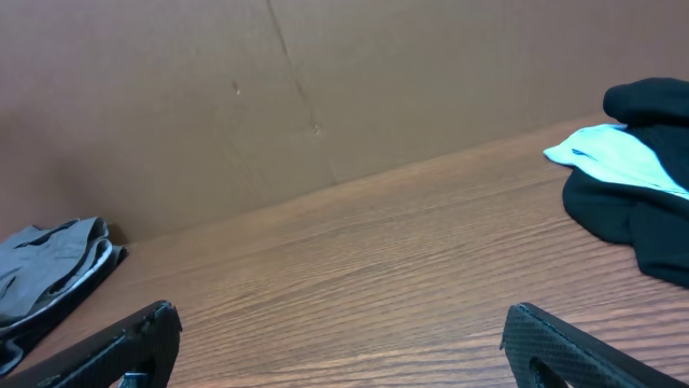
I'm wondering how far the point at (x=88, y=25) is from the point at (x=425, y=360). Report lengths in inches. Looks like 26.0 in.
Of the point at (x=405, y=36) and the point at (x=425, y=360), which sits deeper in the scene? I'd go with the point at (x=405, y=36).
From the viewpoint of this shot, is the point at (x=668, y=100) under 6.6 in away? True or false? false
What's the distance to the point at (x=88, y=25) from the camera position? Report lengths in inches. Maybe 21.2 in.
For the log: distance between the point at (x=668, y=100) and the point at (x=405, y=36)? Report lengths in inches. Close to 13.1 in.
From where the camera is, is the point at (x=614, y=283) the more distant one compared to the point at (x=440, y=89)? True or false? false
From the camera's point of view, is the point at (x=636, y=341) more than 4 in away? True or false? true
Tell me how far it is between the point at (x=636, y=341) and the point at (x=614, y=283). Report lengths in inches. Roughly 2.2 in.
